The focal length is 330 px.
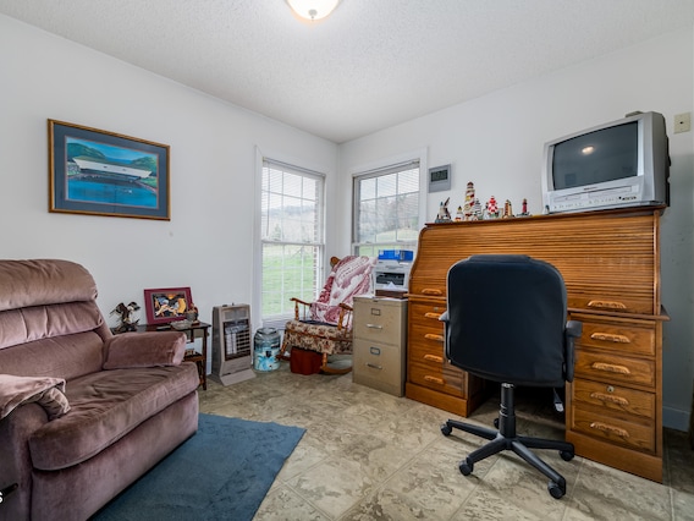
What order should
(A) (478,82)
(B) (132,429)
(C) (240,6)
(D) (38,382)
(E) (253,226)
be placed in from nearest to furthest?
(D) (38,382) → (B) (132,429) → (C) (240,6) → (A) (478,82) → (E) (253,226)

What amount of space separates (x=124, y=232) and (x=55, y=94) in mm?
1048

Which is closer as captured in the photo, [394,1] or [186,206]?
[394,1]

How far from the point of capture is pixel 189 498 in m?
1.44

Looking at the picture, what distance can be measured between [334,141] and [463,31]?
2.28 m

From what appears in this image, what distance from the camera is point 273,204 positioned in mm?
3706

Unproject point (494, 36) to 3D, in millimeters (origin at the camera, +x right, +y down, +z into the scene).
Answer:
(997, -1531, 2300)

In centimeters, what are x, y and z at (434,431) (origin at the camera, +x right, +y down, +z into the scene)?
(55, 109, 214)

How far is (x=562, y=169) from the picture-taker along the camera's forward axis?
2.27m

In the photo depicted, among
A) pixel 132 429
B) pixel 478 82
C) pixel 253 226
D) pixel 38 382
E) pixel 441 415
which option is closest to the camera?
pixel 38 382

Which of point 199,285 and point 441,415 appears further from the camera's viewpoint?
point 199,285

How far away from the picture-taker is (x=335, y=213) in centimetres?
437

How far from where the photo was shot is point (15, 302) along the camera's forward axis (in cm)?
165

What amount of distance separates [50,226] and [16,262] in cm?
54

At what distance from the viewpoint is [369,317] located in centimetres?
285

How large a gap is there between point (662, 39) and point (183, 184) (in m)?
3.77

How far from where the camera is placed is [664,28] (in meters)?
2.28

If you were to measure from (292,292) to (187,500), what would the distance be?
102 inches

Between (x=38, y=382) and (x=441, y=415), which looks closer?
(x=38, y=382)

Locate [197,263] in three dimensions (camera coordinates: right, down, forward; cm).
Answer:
(-143, 3, 305)

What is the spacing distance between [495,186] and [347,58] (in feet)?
5.54

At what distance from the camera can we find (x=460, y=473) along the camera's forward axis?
1.72 meters

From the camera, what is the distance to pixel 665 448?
206cm
